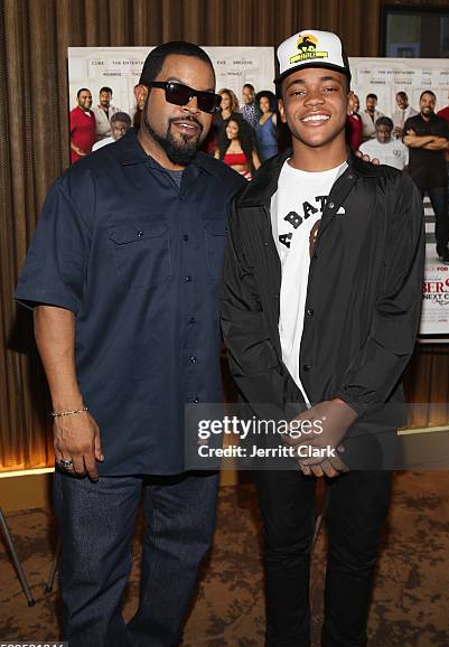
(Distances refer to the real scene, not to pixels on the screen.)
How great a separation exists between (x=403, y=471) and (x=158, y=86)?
9.10 feet

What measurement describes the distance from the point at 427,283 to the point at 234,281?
5.25 feet

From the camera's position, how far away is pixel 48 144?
3257 mm

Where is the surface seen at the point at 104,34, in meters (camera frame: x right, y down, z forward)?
(-0.55, -1.33, 3.22)

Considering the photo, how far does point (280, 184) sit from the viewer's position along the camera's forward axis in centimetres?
204

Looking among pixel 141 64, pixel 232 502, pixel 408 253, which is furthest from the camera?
pixel 232 502

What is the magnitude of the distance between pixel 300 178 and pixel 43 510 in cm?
235

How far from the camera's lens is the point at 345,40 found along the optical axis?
11.6ft

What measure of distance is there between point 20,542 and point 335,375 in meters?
1.99

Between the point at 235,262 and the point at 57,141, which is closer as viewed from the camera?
the point at 235,262

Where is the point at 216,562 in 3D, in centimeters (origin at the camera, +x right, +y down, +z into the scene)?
(-3, 104, 304)

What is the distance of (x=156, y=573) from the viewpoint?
224 cm

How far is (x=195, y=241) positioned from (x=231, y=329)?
277mm

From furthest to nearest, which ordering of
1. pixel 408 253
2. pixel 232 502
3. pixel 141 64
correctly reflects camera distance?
1. pixel 232 502
2. pixel 141 64
3. pixel 408 253

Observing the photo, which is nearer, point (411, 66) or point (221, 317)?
point (221, 317)

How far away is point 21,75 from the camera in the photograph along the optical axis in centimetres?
314

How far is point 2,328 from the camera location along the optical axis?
11.0 ft

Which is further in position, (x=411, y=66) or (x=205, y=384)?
(x=411, y=66)

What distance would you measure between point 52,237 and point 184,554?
108 cm

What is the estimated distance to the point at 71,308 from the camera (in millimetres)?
1912

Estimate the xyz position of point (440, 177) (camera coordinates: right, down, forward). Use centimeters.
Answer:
(102, -69, 328)

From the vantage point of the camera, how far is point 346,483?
2011 mm

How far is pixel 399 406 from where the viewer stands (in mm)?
2042
